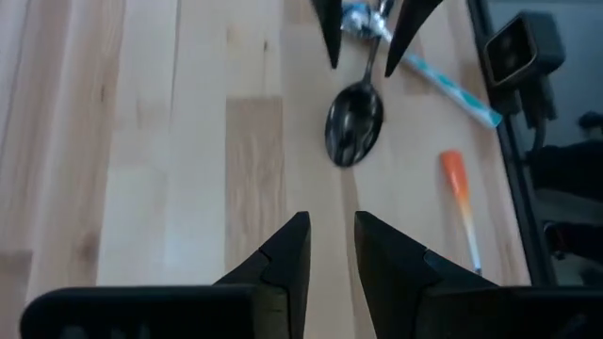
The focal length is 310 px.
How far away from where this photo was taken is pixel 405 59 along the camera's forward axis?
0.271 meters

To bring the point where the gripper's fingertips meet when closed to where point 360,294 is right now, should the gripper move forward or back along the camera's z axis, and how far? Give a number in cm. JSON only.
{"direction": "forward", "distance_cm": 11.1}

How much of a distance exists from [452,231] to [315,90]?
0.158 meters

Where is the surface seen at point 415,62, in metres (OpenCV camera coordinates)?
(0.097, -0.097, 0.268)

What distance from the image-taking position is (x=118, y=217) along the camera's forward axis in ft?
0.722

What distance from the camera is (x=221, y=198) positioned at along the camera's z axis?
0.753ft

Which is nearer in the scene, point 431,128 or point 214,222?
point 214,222

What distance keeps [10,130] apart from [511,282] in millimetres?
398

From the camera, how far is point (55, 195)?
0.220 metres

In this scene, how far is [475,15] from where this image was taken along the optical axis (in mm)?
290

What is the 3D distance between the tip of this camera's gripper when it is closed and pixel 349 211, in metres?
0.128

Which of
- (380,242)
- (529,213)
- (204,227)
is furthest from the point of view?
(529,213)

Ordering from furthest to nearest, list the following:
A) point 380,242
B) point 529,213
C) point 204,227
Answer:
point 529,213 → point 204,227 → point 380,242

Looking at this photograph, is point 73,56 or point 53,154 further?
point 73,56

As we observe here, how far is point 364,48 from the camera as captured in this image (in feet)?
0.894

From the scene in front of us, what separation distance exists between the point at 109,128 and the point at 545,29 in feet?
1.110

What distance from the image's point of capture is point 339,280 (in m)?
0.222

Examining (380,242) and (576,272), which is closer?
(380,242)

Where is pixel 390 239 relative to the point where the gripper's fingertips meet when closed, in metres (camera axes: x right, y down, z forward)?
(0.013, -0.001, -0.028)

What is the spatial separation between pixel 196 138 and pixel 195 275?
10.3 centimetres

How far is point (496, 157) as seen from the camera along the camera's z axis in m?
0.256

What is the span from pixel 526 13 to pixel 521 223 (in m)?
0.161

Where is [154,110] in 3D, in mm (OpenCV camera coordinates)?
(-120, -50, 242)

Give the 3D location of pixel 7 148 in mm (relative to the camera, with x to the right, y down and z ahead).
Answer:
(-223, -18, 226)

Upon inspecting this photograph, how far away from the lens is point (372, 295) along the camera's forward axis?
0.285 ft

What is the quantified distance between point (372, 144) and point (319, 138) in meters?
0.042

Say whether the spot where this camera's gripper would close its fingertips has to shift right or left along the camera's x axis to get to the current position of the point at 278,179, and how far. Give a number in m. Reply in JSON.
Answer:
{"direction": "left", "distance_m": 0.030}
